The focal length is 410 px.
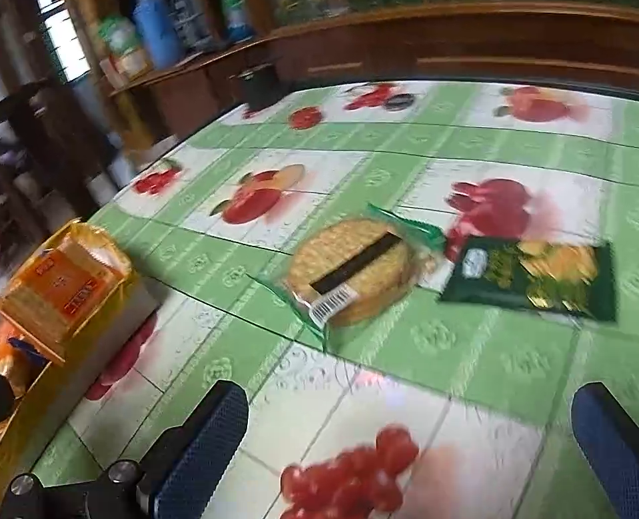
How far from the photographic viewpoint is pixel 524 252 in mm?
202

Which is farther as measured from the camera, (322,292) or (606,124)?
(606,124)

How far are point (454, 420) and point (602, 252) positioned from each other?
12.3cm

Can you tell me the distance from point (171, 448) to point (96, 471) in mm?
184

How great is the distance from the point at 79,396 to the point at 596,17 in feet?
3.720

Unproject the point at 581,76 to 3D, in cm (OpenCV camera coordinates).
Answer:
(63.1, -47.4, 80.3)

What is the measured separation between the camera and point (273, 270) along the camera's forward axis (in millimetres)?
276

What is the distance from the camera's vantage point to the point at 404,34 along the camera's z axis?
3.335 ft

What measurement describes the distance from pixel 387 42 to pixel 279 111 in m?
0.738

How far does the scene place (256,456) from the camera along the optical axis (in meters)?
0.180

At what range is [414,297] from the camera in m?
0.219

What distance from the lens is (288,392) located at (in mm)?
201

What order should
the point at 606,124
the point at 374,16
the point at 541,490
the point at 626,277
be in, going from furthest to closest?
the point at 374,16, the point at 606,124, the point at 626,277, the point at 541,490

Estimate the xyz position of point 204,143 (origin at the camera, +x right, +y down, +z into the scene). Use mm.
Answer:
(-158, -152, 520)

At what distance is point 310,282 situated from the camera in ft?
0.755

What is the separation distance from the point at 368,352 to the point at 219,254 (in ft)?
0.524

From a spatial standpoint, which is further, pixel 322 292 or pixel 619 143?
pixel 619 143

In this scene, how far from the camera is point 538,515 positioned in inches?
4.63

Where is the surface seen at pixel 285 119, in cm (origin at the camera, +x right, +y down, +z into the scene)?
(-4.6, -17.0, 48.4)

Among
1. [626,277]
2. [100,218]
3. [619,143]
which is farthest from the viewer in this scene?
[100,218]

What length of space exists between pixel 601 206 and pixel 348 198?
18.3 cm

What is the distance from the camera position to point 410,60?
1064 millimetres

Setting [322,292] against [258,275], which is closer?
[322,292]
